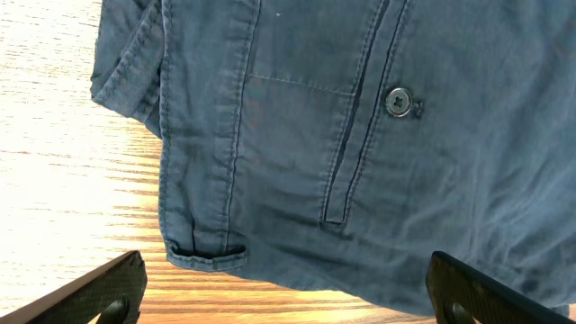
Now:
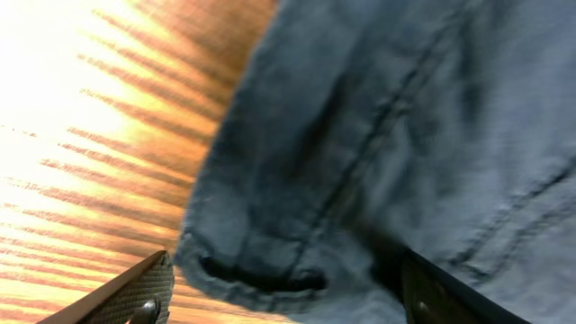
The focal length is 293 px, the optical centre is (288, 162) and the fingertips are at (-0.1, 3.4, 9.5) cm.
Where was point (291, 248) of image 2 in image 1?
[217, 235]
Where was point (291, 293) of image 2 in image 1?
[223, 257]
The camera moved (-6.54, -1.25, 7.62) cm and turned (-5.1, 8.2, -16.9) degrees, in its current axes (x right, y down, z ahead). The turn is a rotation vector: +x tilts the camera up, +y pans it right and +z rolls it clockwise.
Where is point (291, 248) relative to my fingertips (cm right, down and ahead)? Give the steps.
Match in image 1: (217, 235)
Lens distortion: small
With the camera's turn undone = (217, 235) rotated by (5.1, -8.2, 16.9) degrees = (157, 180)
Shift in x = 157 - 291 = -134 px
Pixels from centre = 157 - 288 = -131 px
Depth = (focal length * move right - pixels from centre * move ahead) / shift = (293 * (-6.54) - (-131) * 7.62) / (-134) = (-1916.22 - (-998.22)) / (-134) = -918 / (-134) = 6.9 cm
Right of the camera = (x - centre x) * depth / focal length = (291 - 288) * 6.9 / 293 = 0.1 cm
Down from the camera = (y - centre y) * depth / focal length = (248 - 162) * 6.9 / 293 = 2.0 cm
From the fingertips = (right, down, depth) - fingertips = (0.1, 2.0, 6.9) - (-0.1, 3.4, 9.5) = (0.2, -1.4, -2.6) cm
Between the fingers? no
